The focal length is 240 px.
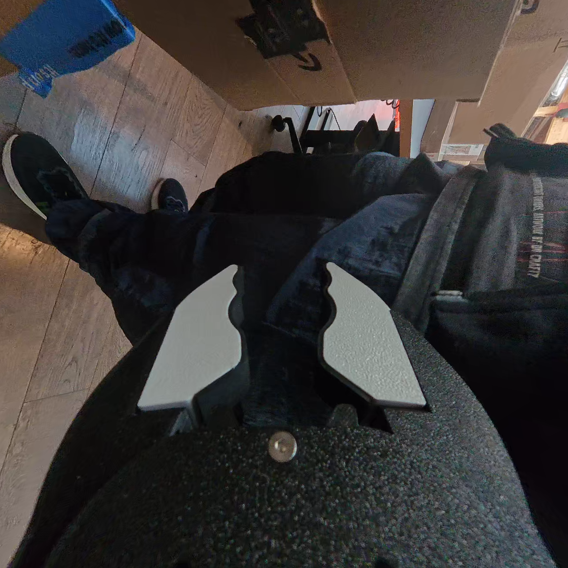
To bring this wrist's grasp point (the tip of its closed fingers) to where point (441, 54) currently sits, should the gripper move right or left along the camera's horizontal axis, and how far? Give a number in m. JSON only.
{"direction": "right", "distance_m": 0.198}

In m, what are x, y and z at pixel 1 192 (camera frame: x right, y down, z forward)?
(-0.646, -0.210, 0.544)

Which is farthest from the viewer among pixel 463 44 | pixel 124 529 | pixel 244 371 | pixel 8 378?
pixel 8 378

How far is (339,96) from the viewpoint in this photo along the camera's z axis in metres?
0.45

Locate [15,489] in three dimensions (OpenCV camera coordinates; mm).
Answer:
(-833, 637, 738)

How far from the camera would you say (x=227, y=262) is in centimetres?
24.6

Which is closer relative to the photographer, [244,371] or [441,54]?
[244,371]

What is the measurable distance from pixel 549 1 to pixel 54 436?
6.515ft

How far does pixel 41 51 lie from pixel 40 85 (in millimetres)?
43

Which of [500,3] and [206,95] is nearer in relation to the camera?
[500,3]

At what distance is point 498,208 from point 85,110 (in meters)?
0.90

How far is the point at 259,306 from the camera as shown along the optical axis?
0.662 ft

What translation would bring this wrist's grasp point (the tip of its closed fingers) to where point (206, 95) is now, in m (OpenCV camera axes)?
(-0.288, -0.689, 0.737)

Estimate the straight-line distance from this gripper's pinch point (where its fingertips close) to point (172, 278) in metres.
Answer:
0.19

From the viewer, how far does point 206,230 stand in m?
0.28

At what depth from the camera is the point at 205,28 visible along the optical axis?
36.7 cm

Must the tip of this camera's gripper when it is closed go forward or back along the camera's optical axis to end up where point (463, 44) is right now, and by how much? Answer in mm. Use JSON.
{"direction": "forward", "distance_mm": 134}

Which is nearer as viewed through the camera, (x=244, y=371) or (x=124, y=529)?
(x=124, y=529)

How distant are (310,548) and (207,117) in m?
1.15

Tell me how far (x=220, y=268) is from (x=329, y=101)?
44.2 centimetres

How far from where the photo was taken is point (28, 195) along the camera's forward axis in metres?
0.55

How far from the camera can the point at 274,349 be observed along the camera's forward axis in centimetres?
18.4

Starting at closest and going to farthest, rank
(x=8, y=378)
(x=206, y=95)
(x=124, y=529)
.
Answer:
1. (x=124, y=529)
2. (x=8, y=378)
3. (x=206, y=95)

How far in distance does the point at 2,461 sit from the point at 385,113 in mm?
3203

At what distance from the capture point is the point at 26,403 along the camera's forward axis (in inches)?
27.44

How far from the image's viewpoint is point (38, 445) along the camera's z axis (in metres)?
0.76

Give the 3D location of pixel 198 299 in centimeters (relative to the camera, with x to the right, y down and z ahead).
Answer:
(-3.5, 0.6, 9.8)
